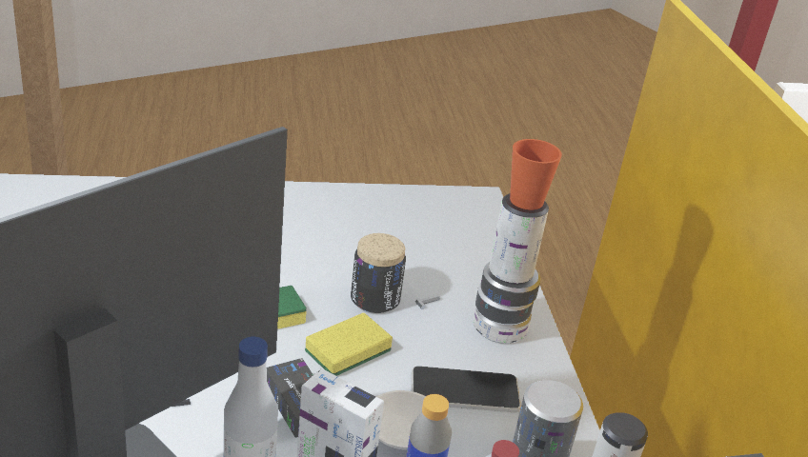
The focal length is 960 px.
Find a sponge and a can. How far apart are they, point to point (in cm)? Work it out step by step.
Sponge: pixel (348, 344), depth ~ 135.2 cm
Can: pixel (517, 242), depth ~ 133.9 cm
Gap across the image ~ 27.8 cm
Depth gap = 135.2 - 133.9 = 1.3 cm
Total distance = sqrt(gap across the image**2 + depth gap**2) = sqrt(27.8**2 + 1.3**2) = 27.8 cm
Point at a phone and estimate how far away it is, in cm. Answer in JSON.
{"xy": [469, 387], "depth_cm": 133.1}
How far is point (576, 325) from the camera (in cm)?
283.8
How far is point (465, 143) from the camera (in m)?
3.73
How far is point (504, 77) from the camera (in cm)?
430.6
